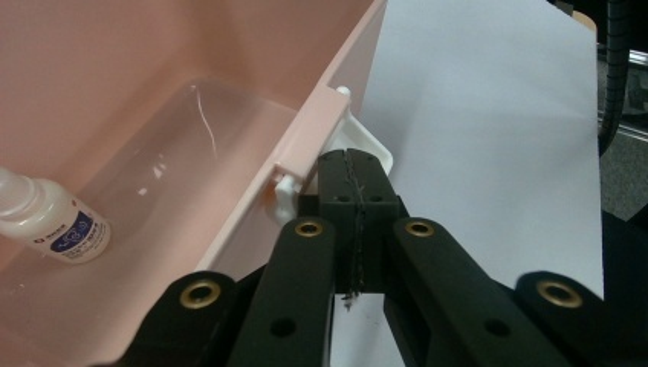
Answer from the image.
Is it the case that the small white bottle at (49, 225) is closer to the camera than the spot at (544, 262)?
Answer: yes
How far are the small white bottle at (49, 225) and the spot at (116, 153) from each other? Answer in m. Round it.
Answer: about 0.08 metres
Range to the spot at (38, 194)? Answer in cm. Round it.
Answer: about 15 centimetres
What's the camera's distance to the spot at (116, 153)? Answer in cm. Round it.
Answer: about 23 centimetres
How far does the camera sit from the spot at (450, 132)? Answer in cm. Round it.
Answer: about 26 centimetres
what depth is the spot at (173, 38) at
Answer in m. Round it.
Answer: about 0.24 metres
